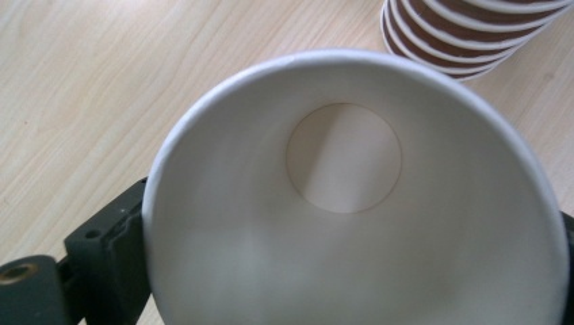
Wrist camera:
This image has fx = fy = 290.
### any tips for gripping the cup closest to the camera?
Squeeze it gently so the thin wall doesn't get crushed.

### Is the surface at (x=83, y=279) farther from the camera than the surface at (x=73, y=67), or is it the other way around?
surface at (x=73, y=67)

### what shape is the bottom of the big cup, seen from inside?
The bottom is round.

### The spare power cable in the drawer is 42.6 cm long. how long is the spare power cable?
The spare power cable is 42.6 cm long.

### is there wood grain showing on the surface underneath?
Yes, the surface has a light wood grain.

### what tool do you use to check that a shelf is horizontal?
a spirit level

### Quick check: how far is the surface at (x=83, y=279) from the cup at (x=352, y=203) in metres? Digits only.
0.129

